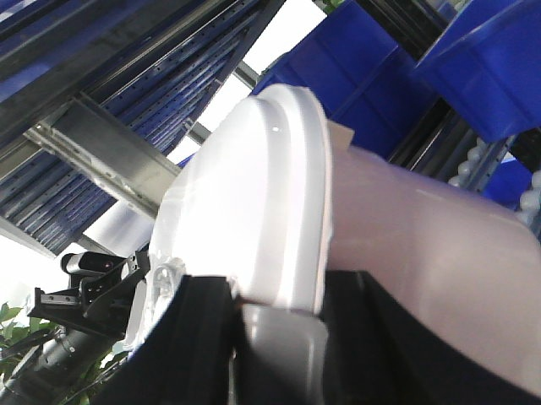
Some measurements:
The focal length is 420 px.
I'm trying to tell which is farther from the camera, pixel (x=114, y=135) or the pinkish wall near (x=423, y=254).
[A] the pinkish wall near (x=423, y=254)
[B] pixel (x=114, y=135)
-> [B] pixel (x=114, y=135)
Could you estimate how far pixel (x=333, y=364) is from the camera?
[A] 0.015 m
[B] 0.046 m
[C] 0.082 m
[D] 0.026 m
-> [C] 0.082 m
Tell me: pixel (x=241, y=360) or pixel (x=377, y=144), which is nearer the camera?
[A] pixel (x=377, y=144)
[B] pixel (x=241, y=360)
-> [B] pixel (x=241, y=360)
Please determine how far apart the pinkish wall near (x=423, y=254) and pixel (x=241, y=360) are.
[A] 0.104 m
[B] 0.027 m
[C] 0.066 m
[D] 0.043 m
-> [C] 0.066 m
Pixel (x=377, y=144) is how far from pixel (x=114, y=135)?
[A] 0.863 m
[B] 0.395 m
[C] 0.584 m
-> [C] 0.584 m
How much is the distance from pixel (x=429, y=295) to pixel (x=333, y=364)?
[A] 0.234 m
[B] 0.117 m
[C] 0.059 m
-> [C] 0.059 m
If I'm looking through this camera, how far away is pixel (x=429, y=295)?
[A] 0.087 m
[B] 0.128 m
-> [B] 0.128 m
